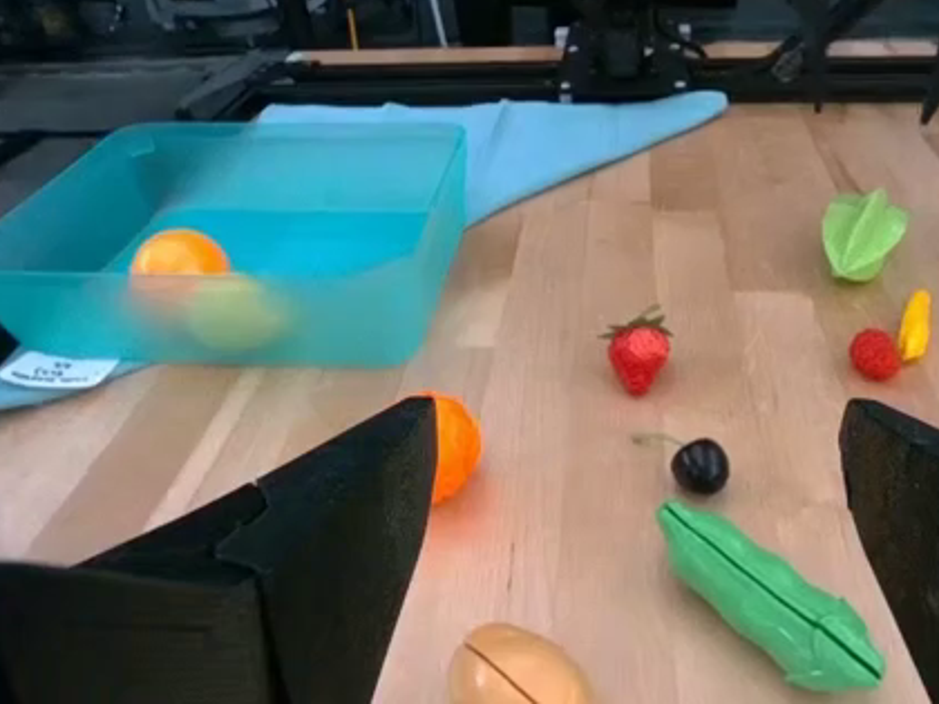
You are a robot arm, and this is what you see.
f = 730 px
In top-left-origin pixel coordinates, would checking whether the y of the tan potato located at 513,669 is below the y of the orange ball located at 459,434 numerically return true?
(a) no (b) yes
a
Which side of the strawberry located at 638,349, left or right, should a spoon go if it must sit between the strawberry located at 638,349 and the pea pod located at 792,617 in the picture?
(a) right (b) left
a
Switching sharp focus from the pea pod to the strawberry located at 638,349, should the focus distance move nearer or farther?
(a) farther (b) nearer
a
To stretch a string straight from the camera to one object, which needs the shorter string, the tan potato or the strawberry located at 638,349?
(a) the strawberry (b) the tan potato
b
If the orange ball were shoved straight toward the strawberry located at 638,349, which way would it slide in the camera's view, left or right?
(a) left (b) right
b
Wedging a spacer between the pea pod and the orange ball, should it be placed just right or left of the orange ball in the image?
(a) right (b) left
a
